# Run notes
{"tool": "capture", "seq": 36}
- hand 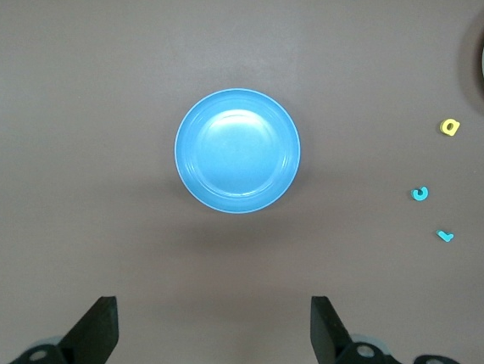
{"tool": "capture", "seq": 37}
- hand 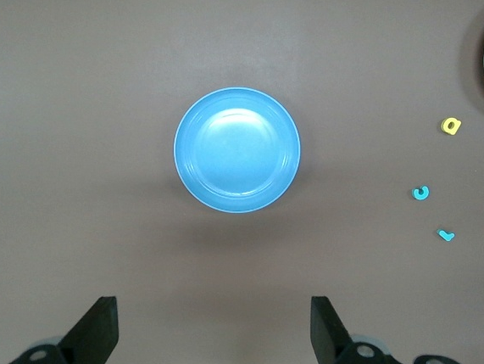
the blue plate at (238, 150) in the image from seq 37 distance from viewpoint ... 53.5 centimeters
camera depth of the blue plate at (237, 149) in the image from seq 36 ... 53.8 centimeters
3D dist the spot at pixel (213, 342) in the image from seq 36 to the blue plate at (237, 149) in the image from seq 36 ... 36.4 centimeters
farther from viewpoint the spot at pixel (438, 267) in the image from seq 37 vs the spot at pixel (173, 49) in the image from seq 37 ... the spot at pixel (438, 267) in the image from seq 37
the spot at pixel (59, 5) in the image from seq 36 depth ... 49.2 centimeters
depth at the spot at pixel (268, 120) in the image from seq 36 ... 52.9 centimeters
